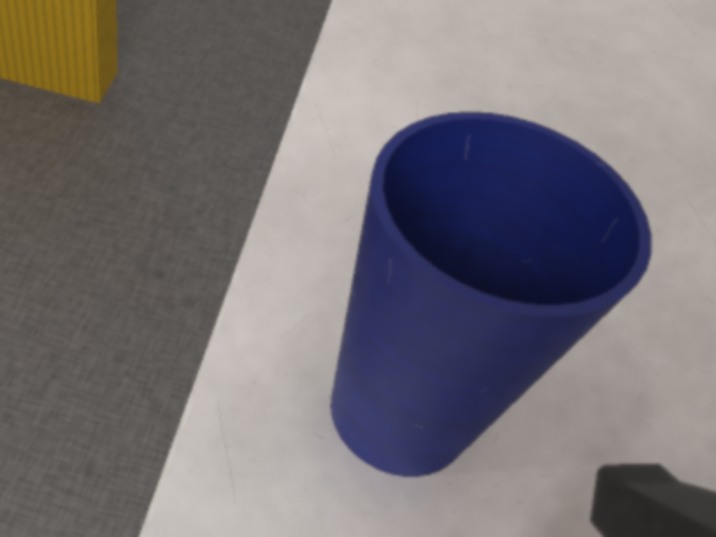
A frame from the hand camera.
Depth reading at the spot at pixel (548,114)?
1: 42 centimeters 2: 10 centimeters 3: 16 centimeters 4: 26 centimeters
1
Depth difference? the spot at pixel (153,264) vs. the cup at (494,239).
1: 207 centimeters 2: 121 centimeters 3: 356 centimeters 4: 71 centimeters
2
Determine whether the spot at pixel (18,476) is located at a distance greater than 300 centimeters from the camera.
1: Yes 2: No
2
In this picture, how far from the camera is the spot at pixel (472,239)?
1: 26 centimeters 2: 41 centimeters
1
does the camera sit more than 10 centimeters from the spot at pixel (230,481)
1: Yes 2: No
1
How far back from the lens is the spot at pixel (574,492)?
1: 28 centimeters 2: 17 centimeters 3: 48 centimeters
1
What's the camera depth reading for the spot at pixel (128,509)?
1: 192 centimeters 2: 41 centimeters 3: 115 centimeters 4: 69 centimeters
3
